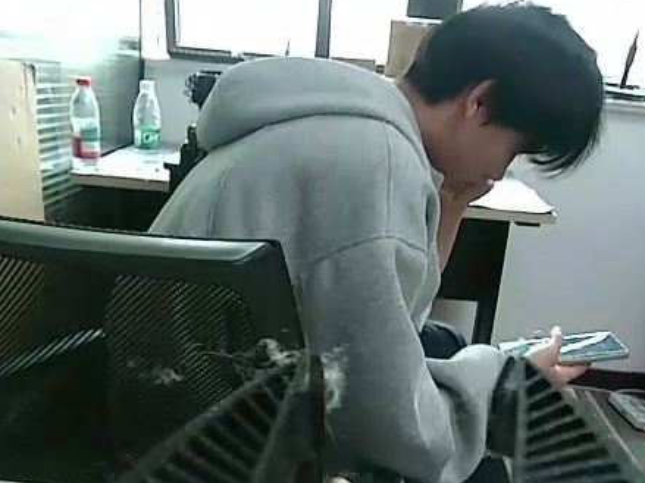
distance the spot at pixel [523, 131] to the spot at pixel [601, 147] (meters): 1.414
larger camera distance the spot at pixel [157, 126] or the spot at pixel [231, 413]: spot at pixel [157, 126]
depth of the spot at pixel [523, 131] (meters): 0.788
